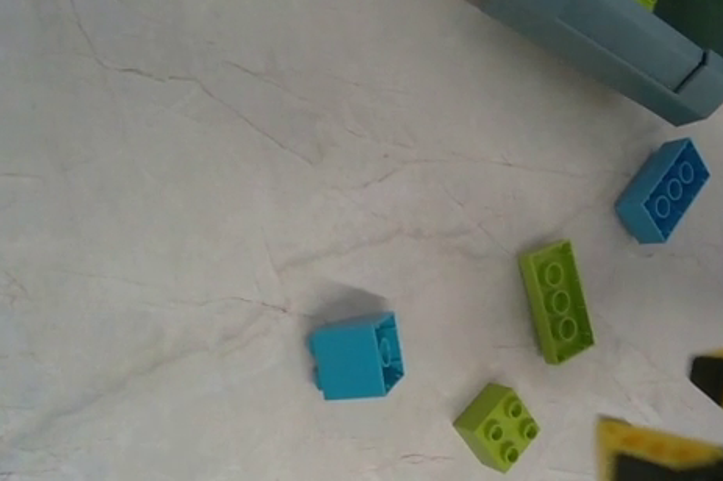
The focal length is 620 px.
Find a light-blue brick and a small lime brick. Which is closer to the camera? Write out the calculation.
Light-blue brick: at (355, 356), depth ≈ 26.2 cm
Small lime brick: at (497, 427), depth ≈ 30.8 cm
Depths: 26.2 < 30.8
Closer to the camera: light-blue brick
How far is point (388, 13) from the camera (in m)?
0.295
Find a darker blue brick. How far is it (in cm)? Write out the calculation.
Position in the image: (662, 189)
Edges: (637, 172), (689, 207)
Apparent size = √((689 − 637)² + (207 − 172)²) = 63 px
True size ≈ 3.9 cm
Distance = focal length × true size ÷ apparent size = 620 × 3.9 ÷ 63 = 38.4 cm
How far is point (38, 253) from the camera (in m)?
0.223
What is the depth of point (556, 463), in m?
0.356
